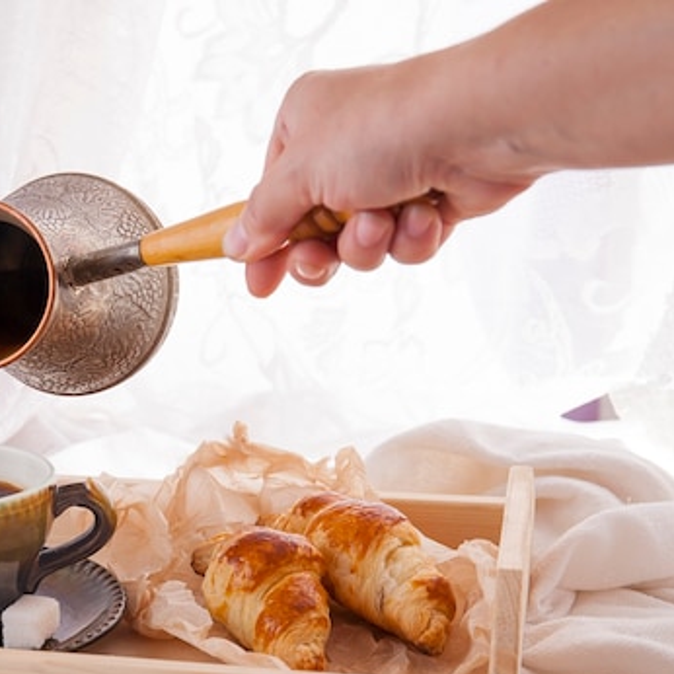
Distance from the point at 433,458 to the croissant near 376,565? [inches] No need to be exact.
About 8in, straight-line.
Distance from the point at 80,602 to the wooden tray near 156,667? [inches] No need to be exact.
About 4in, straight-line.
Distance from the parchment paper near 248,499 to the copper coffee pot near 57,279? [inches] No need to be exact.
About 6in, straight-line.
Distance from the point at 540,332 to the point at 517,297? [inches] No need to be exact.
About 1in, straight-line.
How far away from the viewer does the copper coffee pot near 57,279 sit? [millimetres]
It's about 1018mm away.
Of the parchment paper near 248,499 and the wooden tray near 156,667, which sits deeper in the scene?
The parchment paper.
